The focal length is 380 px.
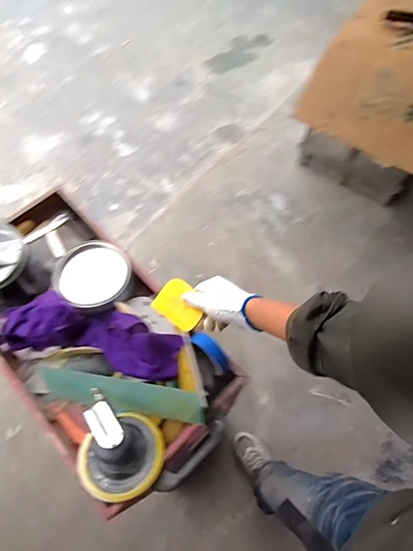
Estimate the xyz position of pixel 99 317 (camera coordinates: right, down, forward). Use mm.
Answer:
(-219, 85, 780)

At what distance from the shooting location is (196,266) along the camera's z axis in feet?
5.554

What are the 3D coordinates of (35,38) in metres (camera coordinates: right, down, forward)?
(-0.973, -1.343, 2.161)

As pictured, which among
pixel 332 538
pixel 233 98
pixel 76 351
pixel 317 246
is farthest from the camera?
pixel 233 98

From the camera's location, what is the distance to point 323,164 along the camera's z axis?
1.777 meters

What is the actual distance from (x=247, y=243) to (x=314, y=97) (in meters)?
0.607

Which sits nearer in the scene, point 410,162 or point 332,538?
point 332,538

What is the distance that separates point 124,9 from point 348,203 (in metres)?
1.658

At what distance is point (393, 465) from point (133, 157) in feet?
5.707

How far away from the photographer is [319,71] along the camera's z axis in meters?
1.391

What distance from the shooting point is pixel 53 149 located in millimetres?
1963

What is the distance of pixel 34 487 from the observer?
129.4 centimetres

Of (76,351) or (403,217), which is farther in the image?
(403,217)

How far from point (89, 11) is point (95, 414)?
2.309 metres

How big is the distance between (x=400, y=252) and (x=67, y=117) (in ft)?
6.085

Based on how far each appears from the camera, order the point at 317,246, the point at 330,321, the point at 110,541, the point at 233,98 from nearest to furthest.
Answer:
the point at 330,321
the point at 110,541
the point at 317,246
the point at 233,98

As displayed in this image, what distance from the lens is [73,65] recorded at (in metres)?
2.104

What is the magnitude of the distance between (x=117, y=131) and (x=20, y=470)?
152.5 centimetres

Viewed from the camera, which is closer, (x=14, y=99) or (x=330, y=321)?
(x=330, y=321)

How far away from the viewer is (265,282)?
64.19 inches

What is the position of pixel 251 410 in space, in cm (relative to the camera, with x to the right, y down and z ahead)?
(15.9, 48.2, 135.7)

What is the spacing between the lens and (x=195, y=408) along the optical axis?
0.675 m

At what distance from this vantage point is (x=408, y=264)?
1.774 meters
